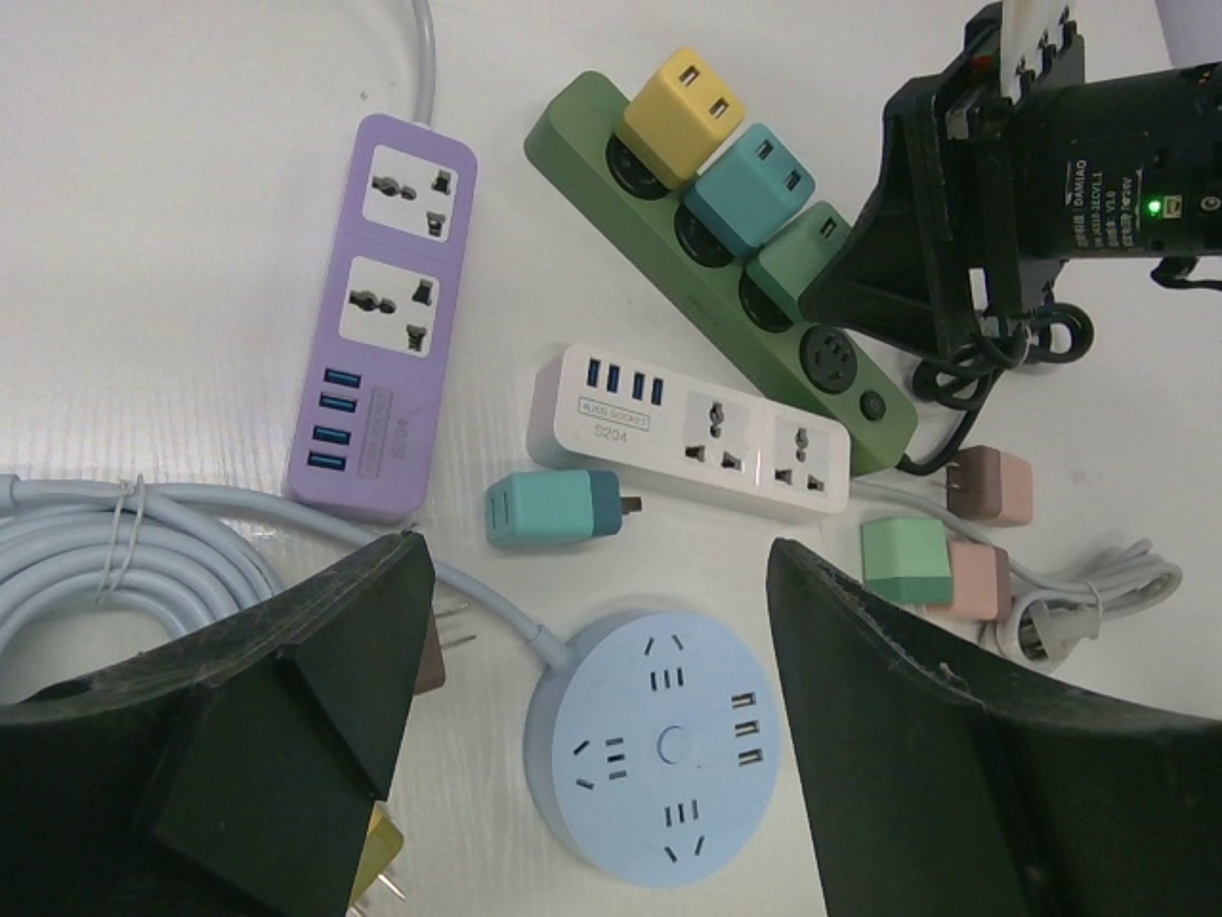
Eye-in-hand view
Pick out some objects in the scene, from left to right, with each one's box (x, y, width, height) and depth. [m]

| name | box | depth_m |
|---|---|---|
| coiled gray cable | [0, 476, 569, 191] | 0.228 |
| purple power strip | [286, 115, 191, 408] | 0.272 |
| teal plug adapter | [485, 470, 157, 76] | 0.289 |
| green power strip | [525, 73, 393, 403] | 0.371 |
| round blue power strip | [525, 611, 254, 277] | 0.298 |
| white power strip | [527, 344, 323, 178] | 0.314 |
| yellow plug adapter | [617, 48, 128, 141] | 0.309 |
| teal plug adapter | [684, 124, 131, 132] | 0.320 |
| coiled gray cable | [852, 481, 332, 190] | 0.409 |
| teal plug adapter | [861, 518, 96, 88] | 0.385 |
| brown plug adapter | [928, 541, 84, 80] | 0.405 |
| brown plug adapter | [947, 447, 86, 80] | 0.425 |

